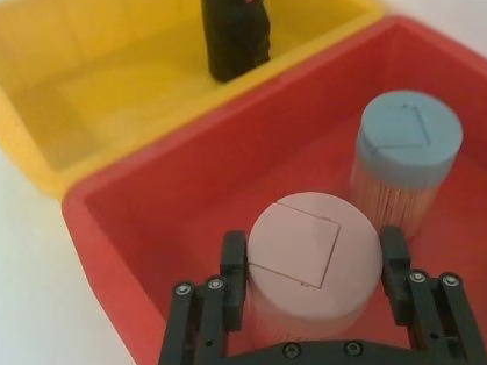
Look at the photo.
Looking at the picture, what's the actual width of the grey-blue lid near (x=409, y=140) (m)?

I'd estimate 0.046 metres.

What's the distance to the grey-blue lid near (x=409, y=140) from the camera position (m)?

Close to 0.219 metres.

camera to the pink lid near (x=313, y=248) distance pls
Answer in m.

Depth: 0.175 metres.

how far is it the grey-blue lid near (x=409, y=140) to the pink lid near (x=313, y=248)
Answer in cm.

That's roughly 7.7 centimetres.

